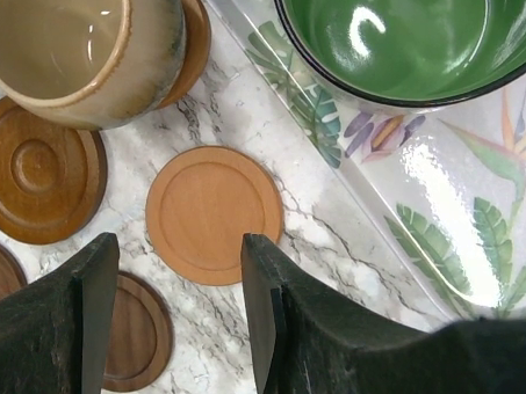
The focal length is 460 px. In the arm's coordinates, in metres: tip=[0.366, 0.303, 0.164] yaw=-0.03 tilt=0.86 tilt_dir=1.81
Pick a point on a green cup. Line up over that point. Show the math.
Green cup: pixel (416, 6)
Where the gripper would land: (251, 200)
Error right in the image ≈ 0.089 m
Error up in the image ≈ 0.106 m
Image right, in the arm's axes = (cos(yaw), sin(yaw)) = (cos(-0.03), sin(-0.03)) = (1.000, -0.030)
Image up, in the arm's axes = (-sin(yaw), cos(yaw)) = (0.030, 1.000)
Move = error right × image right + error up × image up = 0.089 × (1.000, -0.030) + 0.106 × (0.030, 1.000) = (0.092, 0.103) m
Target = tip + move = (0.366, 0.303) + (0.092, 0.103) = (0.458, 0.406) m
Distance to move = √(0.092² + 0.103²) = 0.138 m
Lined up before moving (within 0.02 m)? 0.138 ≥ 0.02, so no
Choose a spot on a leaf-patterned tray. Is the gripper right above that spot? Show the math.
Leaf-patterned tray: pixel (458, 183)
Where the gripper would land: (251, 200)
Error right in the image ≈ 0.115 m
Error up in the image ≈ 0.011 m
Image right, in the arm's axes = (cos(yaw), sin(yaw)) = (cos(-0.03), sin(-0.03)) = (1.000, -0.030)
Image up, in the arm's axes = (-sin(yaw), cos(yaw)) = (0.030, 1.000)
Move = error right × image right + error up × image up = 0.115 × (1.000, -0.030) + 0.011 × (0.030, 1.000) = (0.115, 0.008) m
Target = tip + move = (0.366, 0.303) + (0.115, 0.008) = (0.481, 0.311) m
Distance to move = √(0.115² + 0.008²) = 0.115 m
Lined up (within 0.02 m)? 0.115 ≥ 0.02, so no
